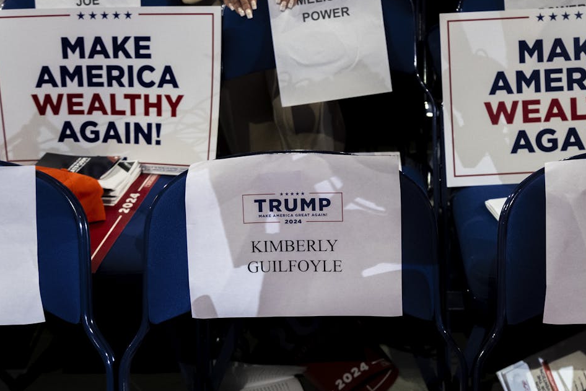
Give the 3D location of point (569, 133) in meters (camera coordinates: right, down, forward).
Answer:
(0.72, -0.16, 2.07)

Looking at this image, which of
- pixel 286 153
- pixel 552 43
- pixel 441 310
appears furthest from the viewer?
pixel 552 43

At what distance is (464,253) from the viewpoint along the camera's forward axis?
1.88 m

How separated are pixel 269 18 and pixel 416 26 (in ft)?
1.43

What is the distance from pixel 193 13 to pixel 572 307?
127 centimetres

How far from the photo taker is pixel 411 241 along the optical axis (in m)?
1.44

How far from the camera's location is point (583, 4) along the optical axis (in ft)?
7.19

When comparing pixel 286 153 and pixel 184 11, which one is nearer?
pixel 286 153

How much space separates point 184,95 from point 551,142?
0.99 metres

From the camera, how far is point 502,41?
2096 mm

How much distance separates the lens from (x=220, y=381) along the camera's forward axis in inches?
81.1

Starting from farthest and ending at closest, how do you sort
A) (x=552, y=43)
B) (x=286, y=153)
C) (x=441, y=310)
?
(x=552, y=43)
(x=441, y=310)
(x=286, y=153)

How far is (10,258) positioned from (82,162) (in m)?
0.64

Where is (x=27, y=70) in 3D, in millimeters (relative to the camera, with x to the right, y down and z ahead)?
(-735, -344, 2180)

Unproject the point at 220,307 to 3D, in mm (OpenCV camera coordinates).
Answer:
(-136, 208, 1450)

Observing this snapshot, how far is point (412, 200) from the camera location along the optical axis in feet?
4.70

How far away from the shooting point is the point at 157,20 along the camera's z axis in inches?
84.7

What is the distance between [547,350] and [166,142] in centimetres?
124

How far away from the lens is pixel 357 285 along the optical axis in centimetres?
145

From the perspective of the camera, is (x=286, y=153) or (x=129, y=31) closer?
(x=286, y=153)

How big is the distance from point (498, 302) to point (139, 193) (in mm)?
1000

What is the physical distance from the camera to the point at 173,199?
1444 millimetres

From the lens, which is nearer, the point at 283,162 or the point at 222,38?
the point at 283,162
